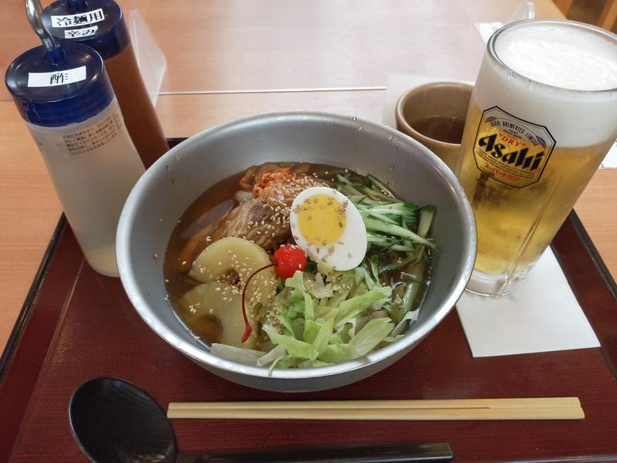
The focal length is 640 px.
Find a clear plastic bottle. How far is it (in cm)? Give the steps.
Position in the image: (78, 140)
Edge pixels: (48, 47), (117, 274)
Size in the image = sqrt((117 - 48)^2 + (274 - 47)^2) = 237 px
Real size ≈ 13.4 cm
Distance from the camera = focal length * real size / size in the image = 640 * 13.4 / 237 = 36.2 cm
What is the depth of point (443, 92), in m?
0.46
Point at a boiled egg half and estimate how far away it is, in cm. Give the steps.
Position in the image: (328, 228)
Edge pixels: (300, 193), (358, 265)
Size in the image = sqrt((358 - 300)^2 + (265 - 193)^2) = 92 px
Real size ≈ 5.5 cm
Distance from the camera = focal length * real size / size in the image = 640 * 5.5 / 92 = 38.3 cm
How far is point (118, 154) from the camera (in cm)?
38.7
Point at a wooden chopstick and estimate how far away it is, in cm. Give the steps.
Position in the image: (389, 410)
Edge pixels: (167, 410), (581, 410)
Size in the image = 581 - 167 = 414 px
Real size ≈ 22.1 cm
Distance from the camera = focal length * real size / size in the image = 640 * 22.1 / 414 = 34.2 cm
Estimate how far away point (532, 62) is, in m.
0.34
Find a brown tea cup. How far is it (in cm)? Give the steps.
Position in the image: (436, 117)
Edge pixels: (425, 84), (456, 174)
Size in the image = sqrt((456 - 425)^2 + (174 - 84)^2) = 95 px
Real size ≈ 6.8 cm
Distance from the camera = focal length * real size / size in the image = 640 * 6.8 / 95 = 45.8 cm
